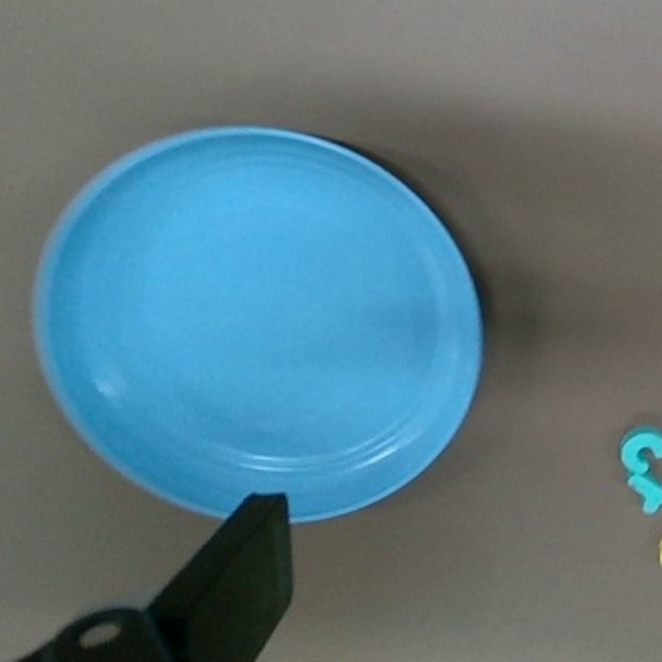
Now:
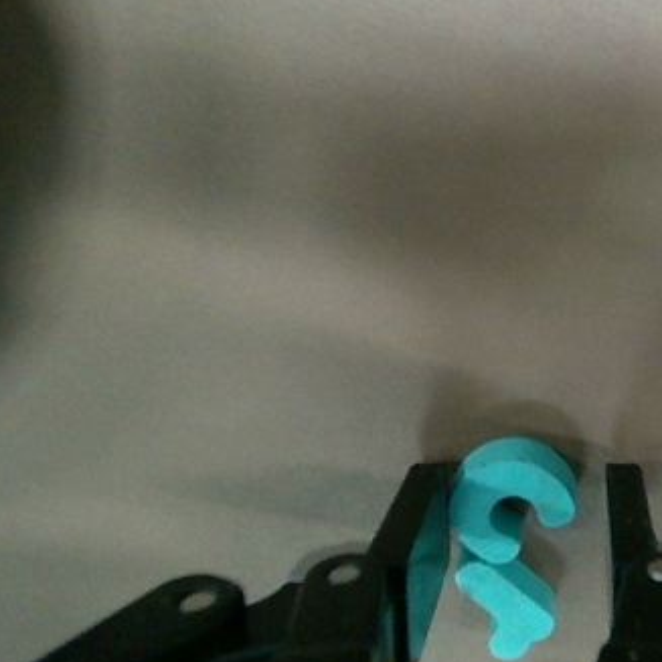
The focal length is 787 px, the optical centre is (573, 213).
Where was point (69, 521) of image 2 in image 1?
[477, 480]
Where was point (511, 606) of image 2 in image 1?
[649, 490]
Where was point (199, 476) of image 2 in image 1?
[526, 455]
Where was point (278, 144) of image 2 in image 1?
[553, 331]
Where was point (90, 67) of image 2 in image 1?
[489, 316]
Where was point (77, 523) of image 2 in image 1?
[480, 480]
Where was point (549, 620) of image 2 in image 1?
out of view
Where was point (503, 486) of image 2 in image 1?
[643, 441]
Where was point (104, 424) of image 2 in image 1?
[491, 440]
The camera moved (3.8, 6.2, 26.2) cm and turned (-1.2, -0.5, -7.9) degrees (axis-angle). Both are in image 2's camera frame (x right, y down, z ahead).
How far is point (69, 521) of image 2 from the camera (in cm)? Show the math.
In image 1: (477, 480)
Lens distortion: small
With the camera's turn undone = (477, 480) rotated by (1.2, 0.5, 7.9) degrees = (450, 446)
Shift in x = 450 − 69 = 381 px
Pixels from centre = 450 − 573 = -123 px
Depth = (focal length × move right − pixels from centre × move ahead) / shift = (787 × 3.8 − (-123) × 26.2) / 381 = (2990.6 − (-3222.6)) / 381 = 6213.2 / 381 = 16.3 cm
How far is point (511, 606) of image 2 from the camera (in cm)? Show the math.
In image 1: (649, 490)
Lens distortion: small
With the camera's turn undone = (649, 490) rotated by (1.2, 0.5, 7.9) degrees = (618, 480)
Shift in y = 480 − 606 = -126 px
Pixels from centre = 480 − 213 = 267 px
Depth = (focal length × move down − pixels from centre × move ahead) / shift = (787 × 6.2 − 267 × 26.2) / (-126) = (4879.4 − 6995.4) / (-126) = -2116 / (-126) = 16.8 cm
